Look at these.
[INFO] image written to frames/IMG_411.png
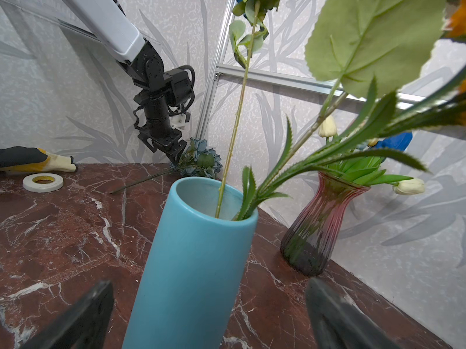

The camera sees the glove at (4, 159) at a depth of 36.8 cm.
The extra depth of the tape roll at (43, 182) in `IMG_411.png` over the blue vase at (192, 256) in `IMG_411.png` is 28.3 cm.
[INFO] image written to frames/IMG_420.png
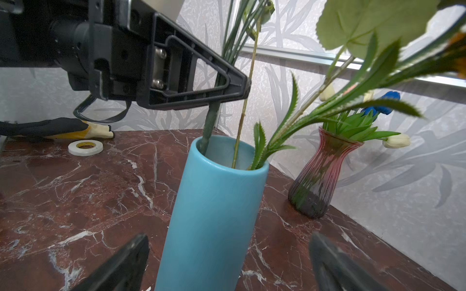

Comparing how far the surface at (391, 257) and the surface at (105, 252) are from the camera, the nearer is the surface at (105, 252).
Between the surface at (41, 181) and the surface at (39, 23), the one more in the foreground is the surface at (39, 23).
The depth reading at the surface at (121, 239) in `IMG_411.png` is 35.6 cm.
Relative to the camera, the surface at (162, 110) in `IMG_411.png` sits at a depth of 44.0 cm.
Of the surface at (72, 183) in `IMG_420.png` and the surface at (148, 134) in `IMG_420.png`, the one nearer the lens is the surface at (72, 183) in `IMG_420.png`.
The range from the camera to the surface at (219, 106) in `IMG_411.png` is 85.8 cm.
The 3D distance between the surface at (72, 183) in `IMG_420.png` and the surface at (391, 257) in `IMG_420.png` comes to 74.6 cm.
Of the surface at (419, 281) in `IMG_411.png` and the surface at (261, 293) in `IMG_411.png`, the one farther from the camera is the surface at (419, 281) in `IMG_411.png`.
